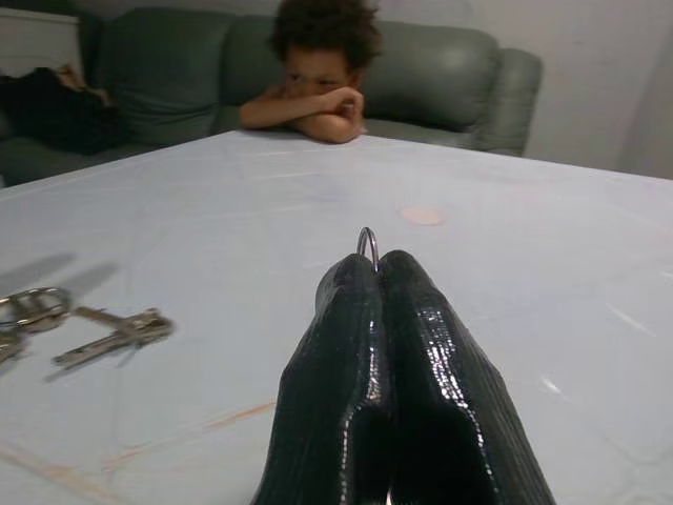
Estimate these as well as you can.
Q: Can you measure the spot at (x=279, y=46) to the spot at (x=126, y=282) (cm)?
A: Roughly 66.5 centimetres.
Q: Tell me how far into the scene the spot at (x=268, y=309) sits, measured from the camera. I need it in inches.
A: It's about 10.7 inches away.
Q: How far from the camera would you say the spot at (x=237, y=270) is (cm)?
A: 31.1 centimetres.
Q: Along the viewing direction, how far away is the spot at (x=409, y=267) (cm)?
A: Roughly 8.4 centimetres from the viewpoint.
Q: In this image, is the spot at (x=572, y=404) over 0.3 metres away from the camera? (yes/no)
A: no
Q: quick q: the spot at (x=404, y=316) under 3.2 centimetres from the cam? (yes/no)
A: no
